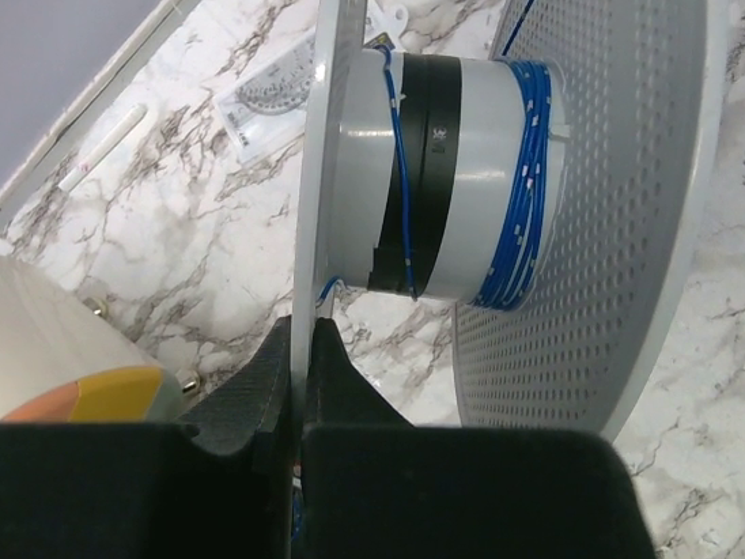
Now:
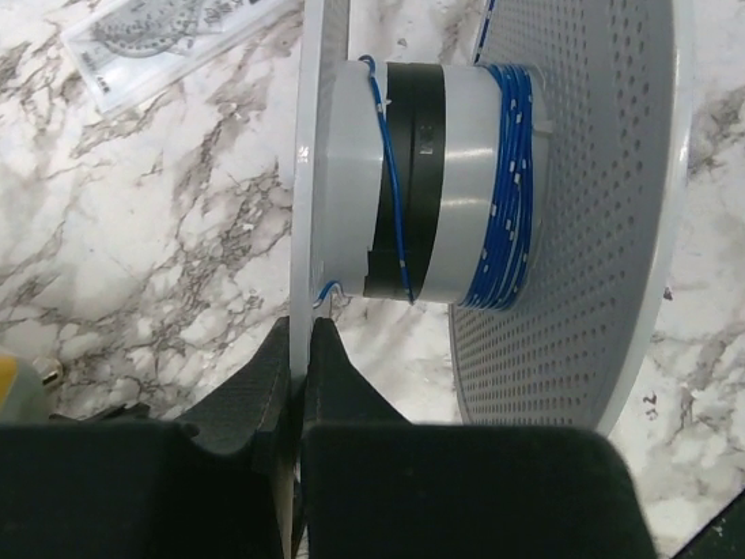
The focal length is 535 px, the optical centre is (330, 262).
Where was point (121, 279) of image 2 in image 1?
[250, 306]
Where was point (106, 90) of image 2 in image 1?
[246, 143]
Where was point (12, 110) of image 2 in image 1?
[174, 162]
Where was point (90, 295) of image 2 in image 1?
[224, 318]
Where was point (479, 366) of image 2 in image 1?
moved
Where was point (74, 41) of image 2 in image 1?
[222, 103]
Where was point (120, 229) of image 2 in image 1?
[251, 262]
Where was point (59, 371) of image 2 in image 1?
[196, 382]
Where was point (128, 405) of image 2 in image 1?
hidden
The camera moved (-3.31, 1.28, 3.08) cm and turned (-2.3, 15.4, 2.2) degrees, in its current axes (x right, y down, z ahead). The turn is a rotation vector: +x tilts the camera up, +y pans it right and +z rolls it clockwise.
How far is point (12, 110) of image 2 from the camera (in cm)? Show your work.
Same point in image 1: (174, 162)
Lens distortion: small
Without the rotation = (174, 162) rotated by (2.3, -15.4, -2.2) degrees = (-7, 135)
Disparity in y = 135 - 110 = 25 px
Pixels from centre = 135 - 262 = -127 px
Depth = (focal length * move down - pixels from centre * move ahead) / disparity = (535 * 1.28 - (-127) * 3.08) / 25 = (684.8 - (-391.16)) / 25 = 1075.96 / 25 = 43.0 cm
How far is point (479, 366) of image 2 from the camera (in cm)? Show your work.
Same point in image 1: it moved, so can't triangulate
Depth by eye: about 19.6 cm
